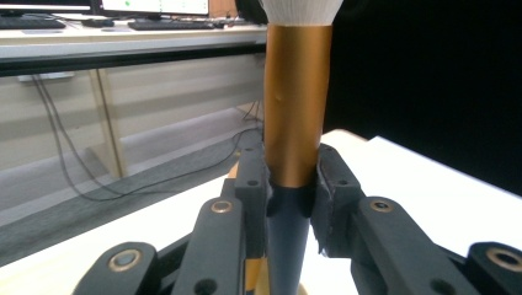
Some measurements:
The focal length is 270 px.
### Give me the width of the gold ferrule @ (298, 44), please. Use centimeters. Number only.
1.8

### Give the depth of the gold ferrule @ (298, 44) relative to the camera. Use centimeters. Number only.
7.2

### What's the distance to the makeup brush @ (299, 17) from the camera position? Use centimeters. Number only.
7.4

### how long is the gold ferrule @ (298, 44)
Use centimeters. Number only.
4.8

### Compute the norm of the vector from the makeup brush @ (299, 17) to the gold ferrule @ (298, 44). Use centimeters. Number only.
0.9

